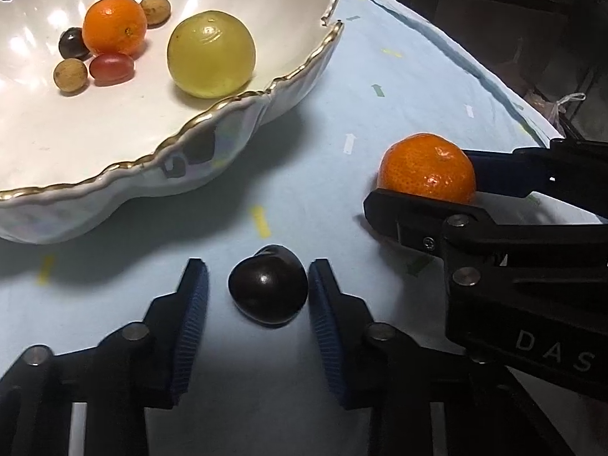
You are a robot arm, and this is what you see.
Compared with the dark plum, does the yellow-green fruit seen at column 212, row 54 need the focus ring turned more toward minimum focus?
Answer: No
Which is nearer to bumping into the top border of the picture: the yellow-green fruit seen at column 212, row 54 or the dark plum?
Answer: The yellow-green fruit
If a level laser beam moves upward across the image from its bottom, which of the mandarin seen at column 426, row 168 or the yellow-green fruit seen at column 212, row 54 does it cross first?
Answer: The mandarin
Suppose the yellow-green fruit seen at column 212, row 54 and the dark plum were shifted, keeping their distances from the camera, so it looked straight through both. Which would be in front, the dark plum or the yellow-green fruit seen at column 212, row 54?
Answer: The dark plum
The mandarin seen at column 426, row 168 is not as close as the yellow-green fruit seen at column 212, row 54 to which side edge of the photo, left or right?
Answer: Left
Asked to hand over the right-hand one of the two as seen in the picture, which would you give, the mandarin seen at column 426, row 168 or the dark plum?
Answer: The mandarin
